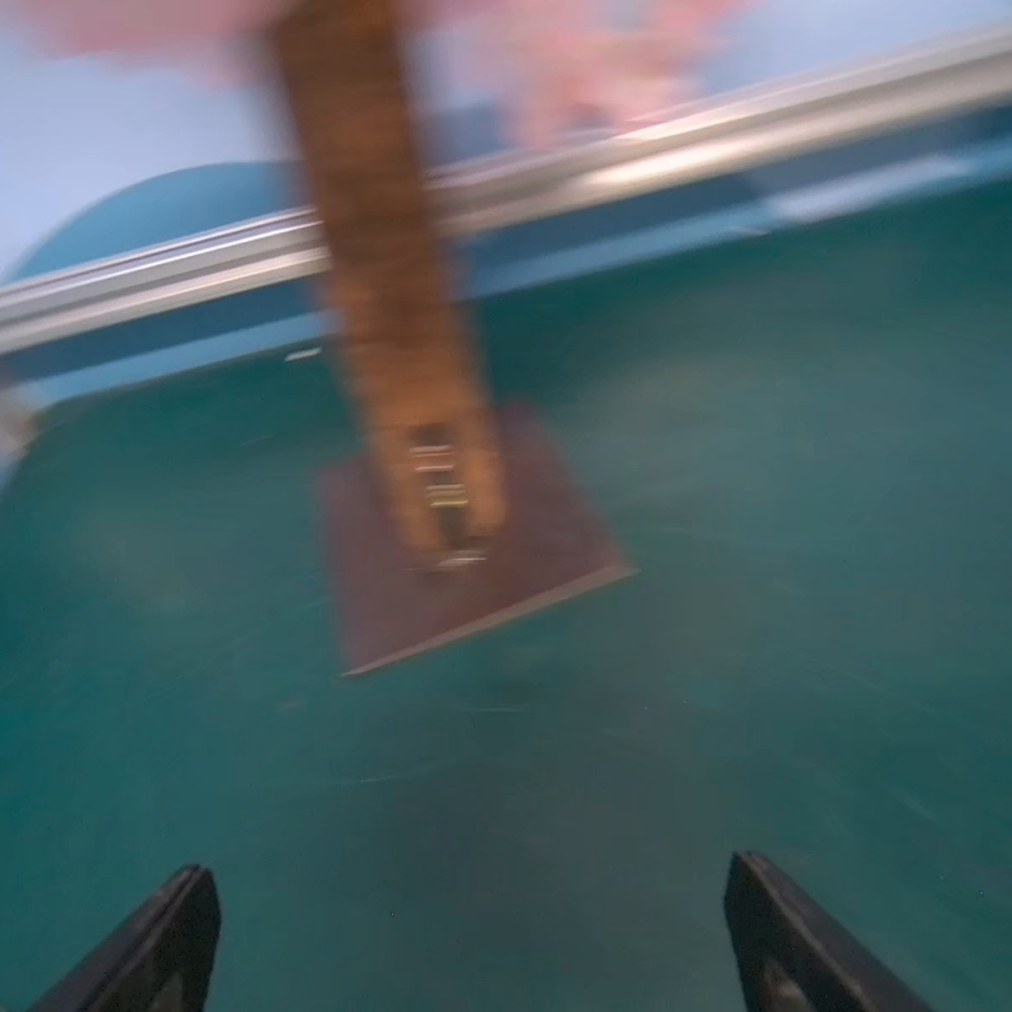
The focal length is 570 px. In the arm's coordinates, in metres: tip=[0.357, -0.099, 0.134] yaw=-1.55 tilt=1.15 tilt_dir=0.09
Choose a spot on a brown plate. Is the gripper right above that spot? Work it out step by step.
Brown plate: at (511, 583)
Spot straight below the gripper: (527, 956)
Error right in the picture: about 0.003 m
Error up in the picture: about 0.136 m
Picture right, in the arm's axes = (cos(yaw), sin(yaw)) = (cos(-1.55), sin(-1.55)) = (0.021, -1.000)
Picture up, in the arm's axes = (-sin(yaw), cos(yaw)) = (1.000, 0.021)
Move = error right * picture right + error up * picture up = 0.003 * (0.021, -1.000) + 0.136 * (1.000, 0.021) = (0.136, 0.000) m
Goal = tip + move = (0.357, -0.099) + (0.136, 0.000) = (0.493, -0.099) m
Distance to move = sqrt(0.136^2 + 0.000^2) = 0.136 m
Lined up (within 0.02 m)? 0.136 >= 0.02, so no
